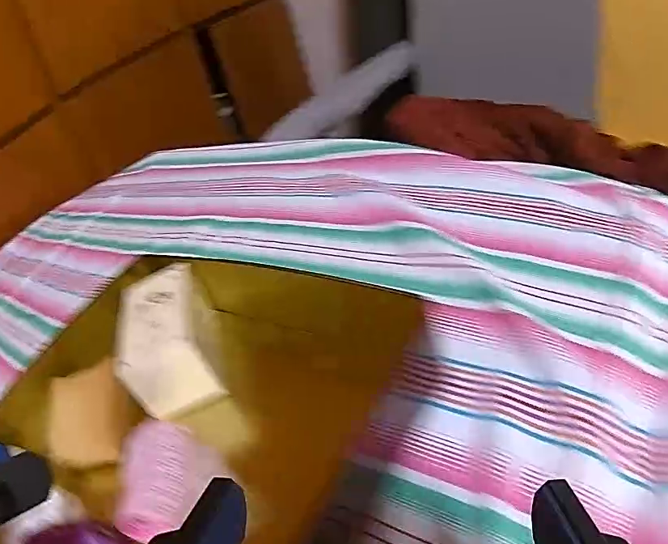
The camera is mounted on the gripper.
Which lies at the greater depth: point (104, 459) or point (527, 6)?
point (527, 6)
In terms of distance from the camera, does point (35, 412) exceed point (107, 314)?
no
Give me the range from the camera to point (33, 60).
78.1 cm
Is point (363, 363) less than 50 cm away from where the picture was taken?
yes
